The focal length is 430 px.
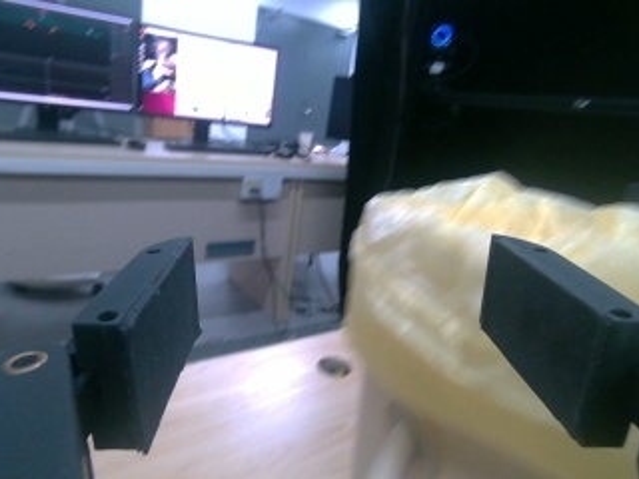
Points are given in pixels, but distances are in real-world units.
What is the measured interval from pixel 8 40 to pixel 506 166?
5.517ft

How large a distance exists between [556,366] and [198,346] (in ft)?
5.571

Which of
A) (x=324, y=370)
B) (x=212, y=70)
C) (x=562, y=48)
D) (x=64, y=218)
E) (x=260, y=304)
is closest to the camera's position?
(x=324, y=370)

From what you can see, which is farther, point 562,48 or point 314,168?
point 314,168

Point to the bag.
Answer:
(434, 284)

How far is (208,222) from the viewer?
1591 millimetres

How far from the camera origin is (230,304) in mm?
2015

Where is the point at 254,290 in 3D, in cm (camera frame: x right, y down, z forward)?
(-31.3, 24.4, 206.4)

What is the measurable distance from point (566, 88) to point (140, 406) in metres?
1.381

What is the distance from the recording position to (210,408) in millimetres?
493

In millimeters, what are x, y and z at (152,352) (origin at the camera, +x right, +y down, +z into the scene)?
(-30, 20, 75)

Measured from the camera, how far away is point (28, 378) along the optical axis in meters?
0.058

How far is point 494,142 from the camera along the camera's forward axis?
4.480ft

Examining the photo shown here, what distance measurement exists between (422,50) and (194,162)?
0.857m

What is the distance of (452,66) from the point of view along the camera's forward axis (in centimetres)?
146.8

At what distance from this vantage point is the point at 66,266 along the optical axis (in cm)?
137.3

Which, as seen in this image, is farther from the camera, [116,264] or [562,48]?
[116,264]

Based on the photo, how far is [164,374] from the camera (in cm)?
8.1
